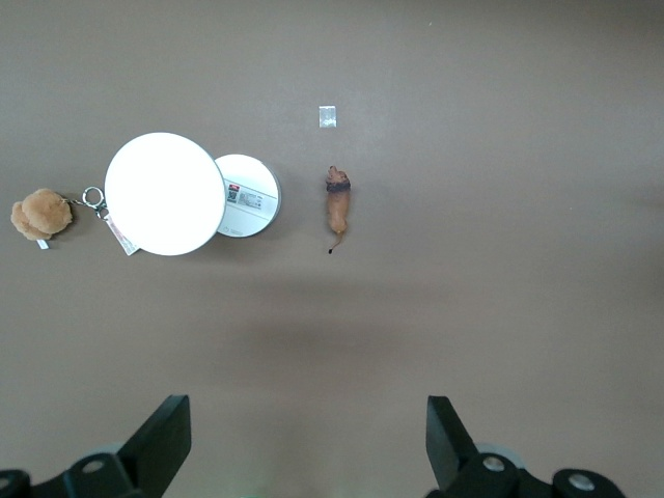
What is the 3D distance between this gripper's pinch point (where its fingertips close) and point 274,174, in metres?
0.469

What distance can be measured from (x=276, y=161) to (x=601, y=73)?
49.1 cm

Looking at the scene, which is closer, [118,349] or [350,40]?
[350,40]

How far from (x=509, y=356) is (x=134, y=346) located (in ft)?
1.990

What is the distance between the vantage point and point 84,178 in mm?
598

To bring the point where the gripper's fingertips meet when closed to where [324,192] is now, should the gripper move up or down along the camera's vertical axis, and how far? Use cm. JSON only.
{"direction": "up", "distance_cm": 15.4}

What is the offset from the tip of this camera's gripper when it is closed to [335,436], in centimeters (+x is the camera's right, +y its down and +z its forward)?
(1.1, 24.4, 50.6)

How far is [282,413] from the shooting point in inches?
26.10

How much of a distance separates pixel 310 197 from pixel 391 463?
46.6cm

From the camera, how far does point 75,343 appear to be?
64.0 cm

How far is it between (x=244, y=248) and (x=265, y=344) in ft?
0.520

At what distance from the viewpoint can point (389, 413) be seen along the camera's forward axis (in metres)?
0.665

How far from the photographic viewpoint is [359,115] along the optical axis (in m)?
0.587

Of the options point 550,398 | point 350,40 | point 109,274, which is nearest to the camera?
point 350,40

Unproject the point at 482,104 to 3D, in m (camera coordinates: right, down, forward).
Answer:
(0.216, -0.219, 0.586)

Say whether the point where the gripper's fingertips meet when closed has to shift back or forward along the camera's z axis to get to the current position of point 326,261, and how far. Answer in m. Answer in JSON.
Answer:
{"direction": "forward", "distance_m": 0.458}

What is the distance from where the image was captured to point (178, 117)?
58.5 centimetres

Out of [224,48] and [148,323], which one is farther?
[148,323]

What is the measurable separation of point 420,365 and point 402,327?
73 mm

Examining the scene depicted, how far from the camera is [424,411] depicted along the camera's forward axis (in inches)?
26.16

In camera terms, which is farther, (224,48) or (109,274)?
(109,274)

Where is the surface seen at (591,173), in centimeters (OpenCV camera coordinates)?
(38.9, -12.1, 60.4)

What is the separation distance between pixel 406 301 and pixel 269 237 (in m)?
0.236

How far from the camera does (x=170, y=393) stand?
655 mm

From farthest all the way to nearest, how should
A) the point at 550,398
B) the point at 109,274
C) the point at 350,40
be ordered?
1. the point at 550,398
2. the point at 109,274
3. the point at 350,40

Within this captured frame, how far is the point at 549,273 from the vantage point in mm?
628

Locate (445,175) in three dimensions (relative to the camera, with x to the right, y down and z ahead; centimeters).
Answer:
(16.6, -11.7, 60.3)
